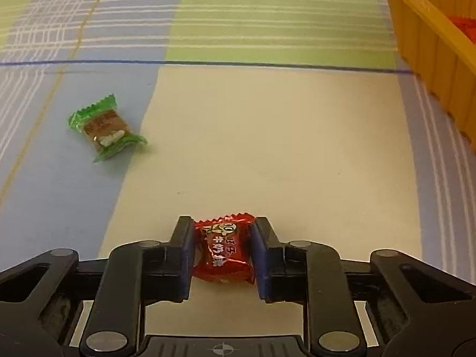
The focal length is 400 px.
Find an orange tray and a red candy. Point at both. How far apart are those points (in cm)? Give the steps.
Orange tray: pixel (462, 83), depth ≈ 16.0 cm
Red candy: pixel (224, 251), depth ≈ 12.6 cm
Gap in the image plane ≈ 12.7 cm
Depth gap = 16.0 - 12.6 = 3.4 cm
Straight-line distance = sqrt(gap in the image plane^2 + depth gap^2) = sqrt(12.7^2 + 3.4^2) = 13.1 cm
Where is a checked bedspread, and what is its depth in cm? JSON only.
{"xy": [277, 110], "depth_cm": 21.6}
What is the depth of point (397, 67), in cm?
22.8
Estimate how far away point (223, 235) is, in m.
0.13
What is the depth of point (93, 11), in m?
0.30
